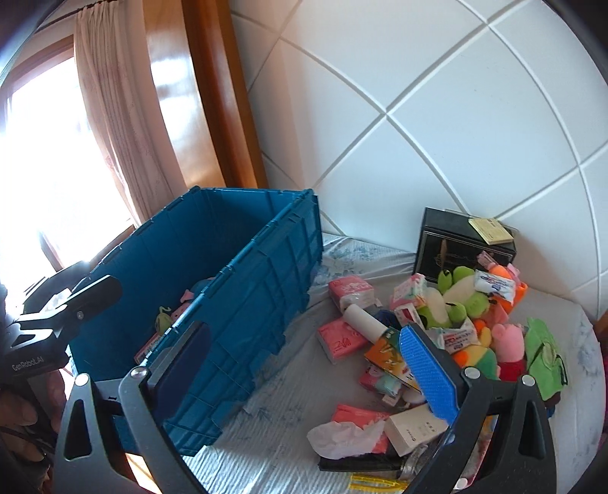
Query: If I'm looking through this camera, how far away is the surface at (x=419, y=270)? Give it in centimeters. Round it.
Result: 62
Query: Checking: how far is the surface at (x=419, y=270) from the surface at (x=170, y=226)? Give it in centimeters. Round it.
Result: 72
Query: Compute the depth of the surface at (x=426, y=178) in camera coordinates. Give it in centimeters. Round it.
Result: 57
